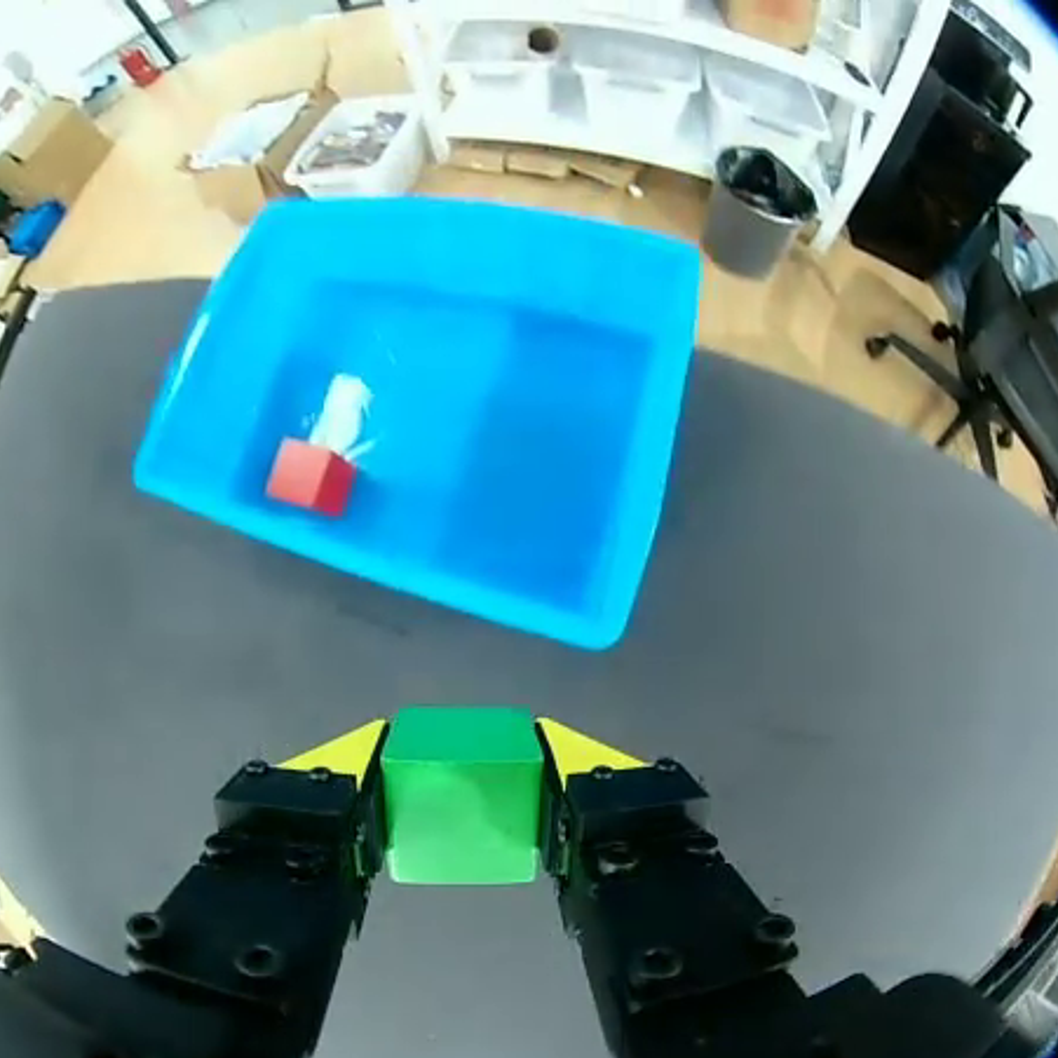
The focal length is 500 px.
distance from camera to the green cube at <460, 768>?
4.0 inches
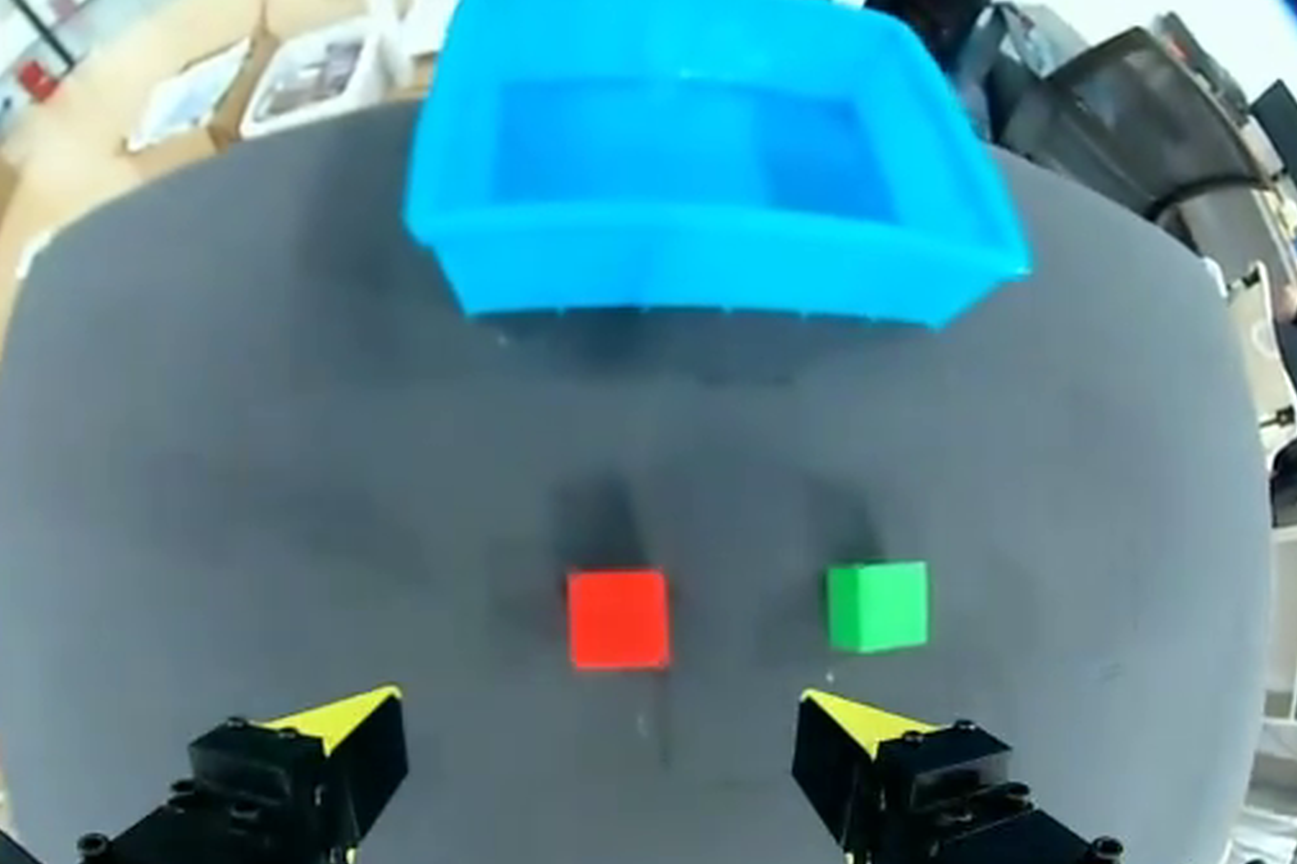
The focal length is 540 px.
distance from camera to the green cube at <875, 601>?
6.7 inches
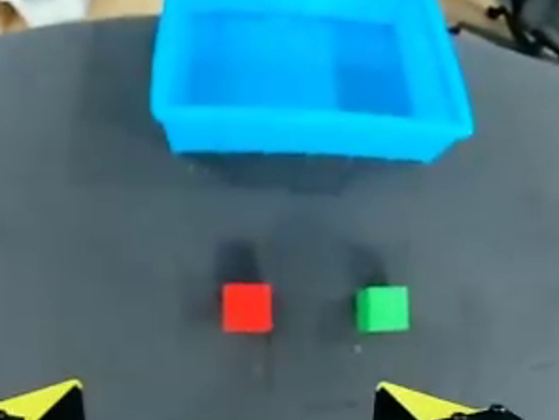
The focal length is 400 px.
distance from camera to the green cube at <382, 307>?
10.3 inches
